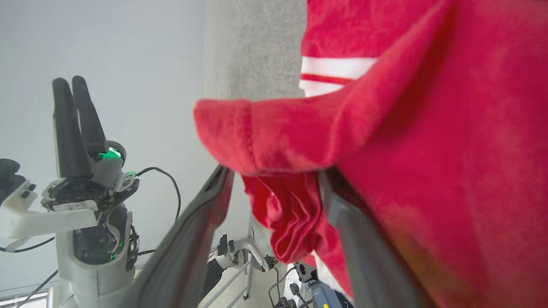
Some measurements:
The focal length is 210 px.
**Need depth of the spot at pixel (53, 218) from the camera.**
16.9 centimetres

**Need depth of the spot at pixel (78, 210) from the camera.**
17.8 centimetres

**Need depth of the spot at pixel (292, 39) from the camera.**
15.0 centimetres

